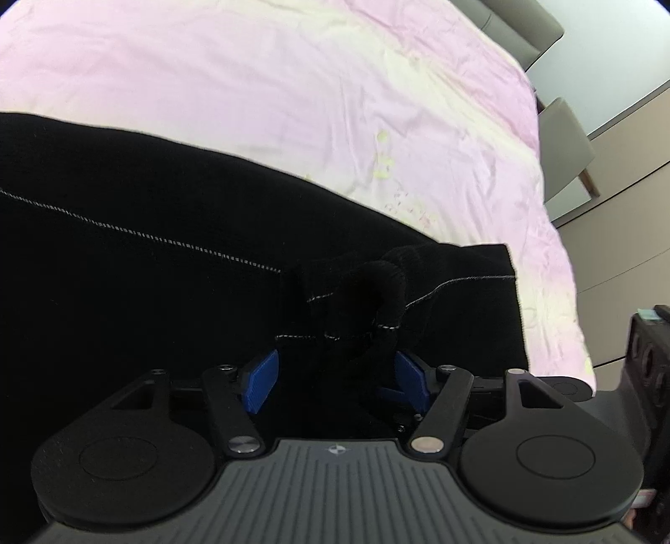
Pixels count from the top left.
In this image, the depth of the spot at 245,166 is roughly 19.4 cm.
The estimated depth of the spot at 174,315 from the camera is 13.8 cm.
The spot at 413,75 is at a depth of 46.1 cm.
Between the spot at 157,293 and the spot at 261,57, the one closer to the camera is the spot at 157,293.
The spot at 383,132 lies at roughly 32.8 cm from the camera.
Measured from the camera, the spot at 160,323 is 13.3 cm away.
